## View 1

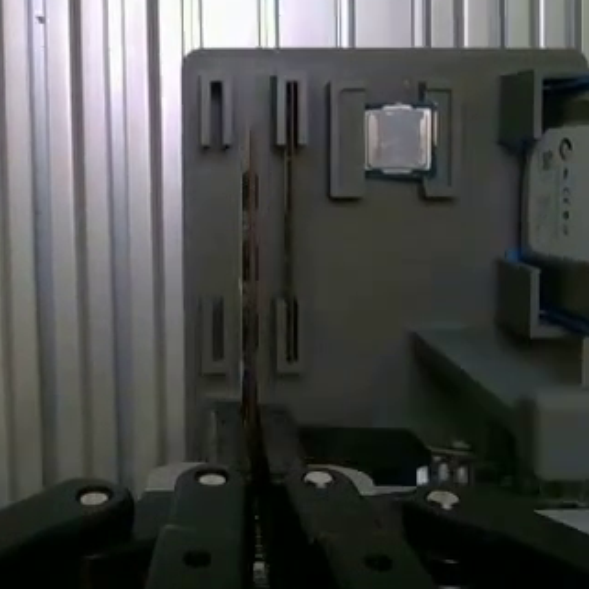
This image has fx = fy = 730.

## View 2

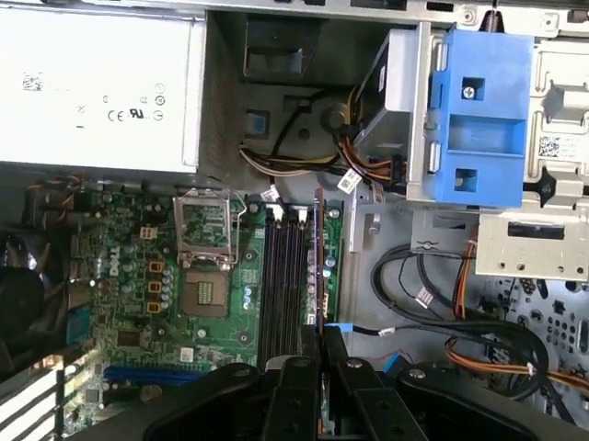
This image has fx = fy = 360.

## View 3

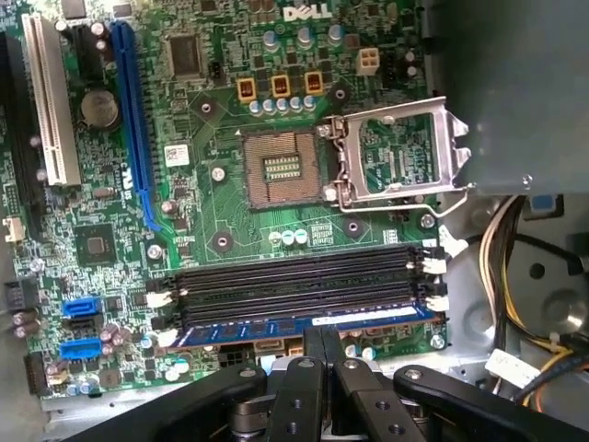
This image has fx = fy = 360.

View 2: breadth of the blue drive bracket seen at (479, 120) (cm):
4.6
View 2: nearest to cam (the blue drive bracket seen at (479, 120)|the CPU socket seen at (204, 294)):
blue drive bracket
